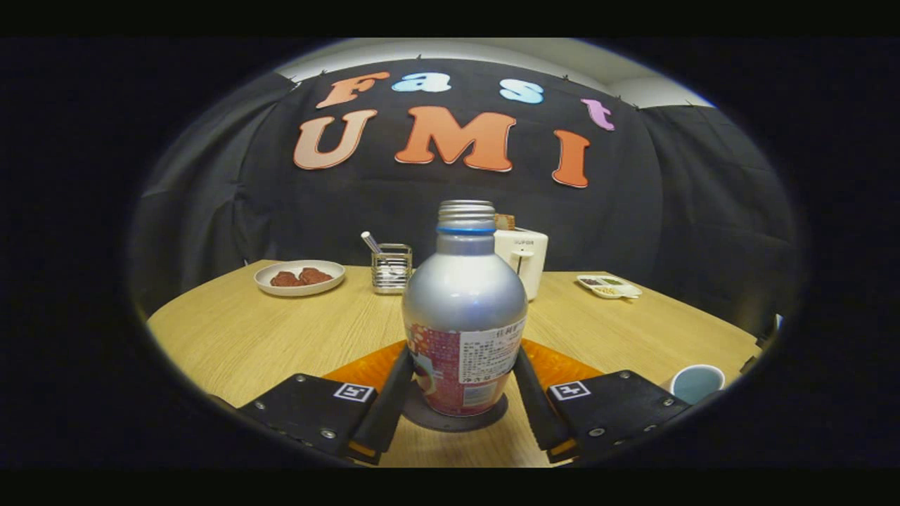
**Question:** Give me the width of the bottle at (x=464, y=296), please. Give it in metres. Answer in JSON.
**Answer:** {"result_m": 0.061}

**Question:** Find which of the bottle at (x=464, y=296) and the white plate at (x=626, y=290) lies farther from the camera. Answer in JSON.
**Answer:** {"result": "white plate"}

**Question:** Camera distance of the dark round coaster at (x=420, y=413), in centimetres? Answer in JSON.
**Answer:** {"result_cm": 14.1}

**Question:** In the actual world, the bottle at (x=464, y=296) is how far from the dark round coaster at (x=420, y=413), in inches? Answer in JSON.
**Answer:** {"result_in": 5.1}

